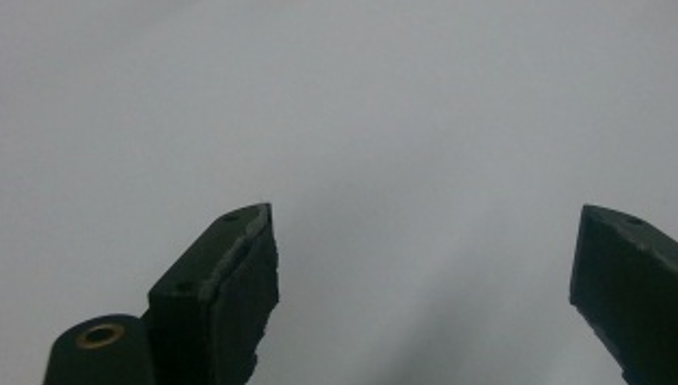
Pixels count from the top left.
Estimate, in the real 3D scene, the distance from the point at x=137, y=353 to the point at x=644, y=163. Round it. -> 21 centimetres
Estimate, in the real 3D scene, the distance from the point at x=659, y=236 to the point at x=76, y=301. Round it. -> 17 centimetres
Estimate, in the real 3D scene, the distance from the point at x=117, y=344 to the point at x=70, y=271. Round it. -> 13 centimetres
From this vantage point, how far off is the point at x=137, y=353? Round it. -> 7 centimetres
